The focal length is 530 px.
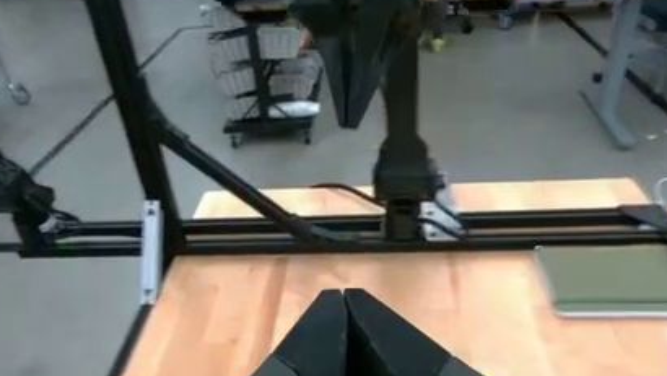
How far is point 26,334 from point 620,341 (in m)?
1.79

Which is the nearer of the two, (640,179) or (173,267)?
(173,267)

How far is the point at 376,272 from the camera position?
0.75 metres

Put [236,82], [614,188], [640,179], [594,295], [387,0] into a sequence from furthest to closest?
1. [236,82]
2. [640,179]
3. [614,188]
4. [594,295]
5. [387,0]

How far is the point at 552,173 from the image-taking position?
2.45m

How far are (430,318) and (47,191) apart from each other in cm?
62.0

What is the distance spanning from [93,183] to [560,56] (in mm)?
3007

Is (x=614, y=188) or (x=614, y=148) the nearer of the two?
(x=614, y=188)

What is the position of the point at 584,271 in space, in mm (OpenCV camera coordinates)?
(325, 109, 708)

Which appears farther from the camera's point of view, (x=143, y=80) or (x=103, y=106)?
(x=103, y=106)

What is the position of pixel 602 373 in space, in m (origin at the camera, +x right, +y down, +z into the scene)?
(0.291, 0.202, 0.584)

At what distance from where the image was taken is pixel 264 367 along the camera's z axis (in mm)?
70

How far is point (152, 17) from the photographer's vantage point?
4812mm

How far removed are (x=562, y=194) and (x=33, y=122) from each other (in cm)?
327.9

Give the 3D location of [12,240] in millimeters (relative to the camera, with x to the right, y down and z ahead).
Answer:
(-1420, 228, 2197)

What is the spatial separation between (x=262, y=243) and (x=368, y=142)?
1.94m

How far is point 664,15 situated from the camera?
9.109 feet

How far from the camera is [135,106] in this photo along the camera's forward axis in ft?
2.23

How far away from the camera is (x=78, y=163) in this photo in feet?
8.83

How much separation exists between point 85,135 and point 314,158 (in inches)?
55.54

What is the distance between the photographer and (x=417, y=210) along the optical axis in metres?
0.76

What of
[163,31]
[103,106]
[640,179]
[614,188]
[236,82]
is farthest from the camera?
[163,31]

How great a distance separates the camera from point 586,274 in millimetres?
704
